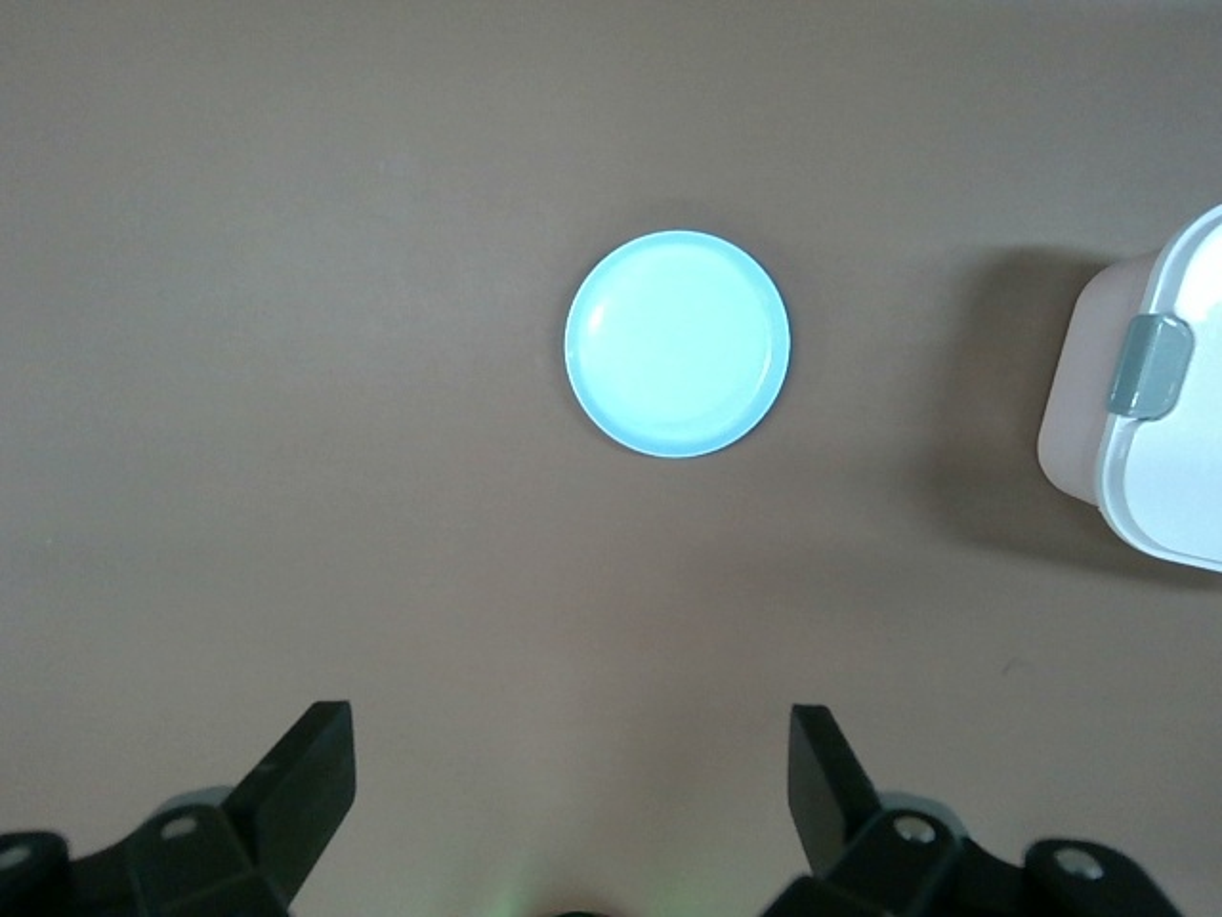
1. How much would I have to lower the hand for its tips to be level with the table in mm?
488
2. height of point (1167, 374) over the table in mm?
157
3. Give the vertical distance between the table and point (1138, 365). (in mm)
155
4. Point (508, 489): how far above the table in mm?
0
